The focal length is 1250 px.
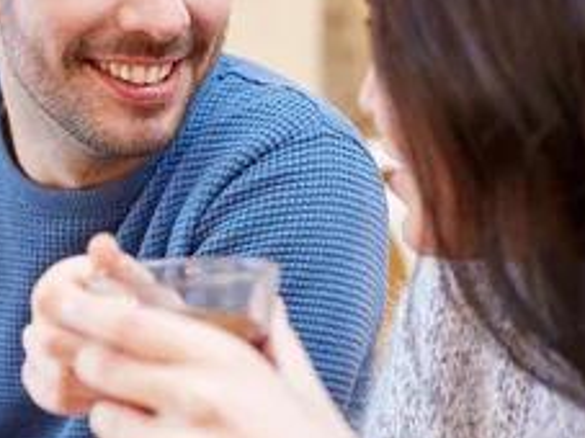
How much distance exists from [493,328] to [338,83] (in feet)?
18.5

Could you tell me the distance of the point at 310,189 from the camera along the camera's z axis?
3.95 ft

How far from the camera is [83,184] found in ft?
4.25

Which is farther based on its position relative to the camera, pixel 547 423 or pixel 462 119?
pixel 547 423

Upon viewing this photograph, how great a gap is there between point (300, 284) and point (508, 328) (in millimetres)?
330

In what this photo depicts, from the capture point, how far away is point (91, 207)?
126cm

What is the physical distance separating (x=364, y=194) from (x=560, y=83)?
1.55 ft

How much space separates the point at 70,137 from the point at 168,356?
2.09 ft

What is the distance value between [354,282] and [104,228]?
269 millimetres

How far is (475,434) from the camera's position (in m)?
1.03

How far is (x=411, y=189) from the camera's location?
0.87 metres

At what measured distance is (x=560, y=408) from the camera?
93cm

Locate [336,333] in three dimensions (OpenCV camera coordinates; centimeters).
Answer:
(4, 10, 116)

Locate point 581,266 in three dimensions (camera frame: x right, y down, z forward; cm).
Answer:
(17, 3, 80)

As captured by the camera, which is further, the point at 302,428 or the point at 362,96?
the point at 362,96

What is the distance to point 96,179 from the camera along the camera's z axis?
1.30 meters

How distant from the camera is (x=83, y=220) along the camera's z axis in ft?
4.15

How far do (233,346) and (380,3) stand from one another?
0.26 metres

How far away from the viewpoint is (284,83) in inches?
53.0

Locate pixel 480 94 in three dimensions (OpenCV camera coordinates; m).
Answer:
(0.11, -0.08, 0.77)
